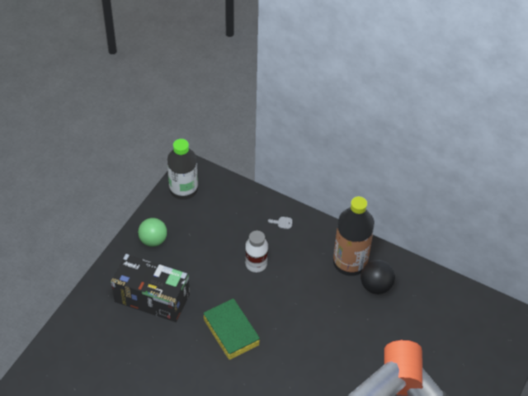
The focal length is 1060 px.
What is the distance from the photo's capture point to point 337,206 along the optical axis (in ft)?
9.06

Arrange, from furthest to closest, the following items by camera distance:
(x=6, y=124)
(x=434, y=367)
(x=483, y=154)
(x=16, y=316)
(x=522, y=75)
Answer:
1. (x=6, y=124)
2. (x=16, y=316)
3. (x=483, y=154)
4. (x=522, y=75)
5. (x=434, y=367)

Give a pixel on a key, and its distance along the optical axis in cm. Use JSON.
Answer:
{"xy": [282, 223], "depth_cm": 217.1}

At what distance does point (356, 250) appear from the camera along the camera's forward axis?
79.89 inches

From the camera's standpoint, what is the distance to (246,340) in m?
1.98

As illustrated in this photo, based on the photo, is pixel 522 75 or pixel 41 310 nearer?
pixel 522 75

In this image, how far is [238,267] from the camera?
210.6cm

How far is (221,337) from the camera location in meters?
1.98

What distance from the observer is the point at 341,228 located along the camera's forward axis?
6.571ft

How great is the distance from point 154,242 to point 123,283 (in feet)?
0.46

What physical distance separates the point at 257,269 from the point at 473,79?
0.60 m

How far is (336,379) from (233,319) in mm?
222

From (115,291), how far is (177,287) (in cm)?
12.4

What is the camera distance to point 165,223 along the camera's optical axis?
2168 millimetres

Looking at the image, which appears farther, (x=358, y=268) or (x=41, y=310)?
(x=41, y=310)

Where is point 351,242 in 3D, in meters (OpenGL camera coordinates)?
(0.167, -0.084, -2.009)

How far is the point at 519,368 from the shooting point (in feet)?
6.50

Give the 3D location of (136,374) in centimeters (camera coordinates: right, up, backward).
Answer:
(-23.5, -32.7, -195.6)
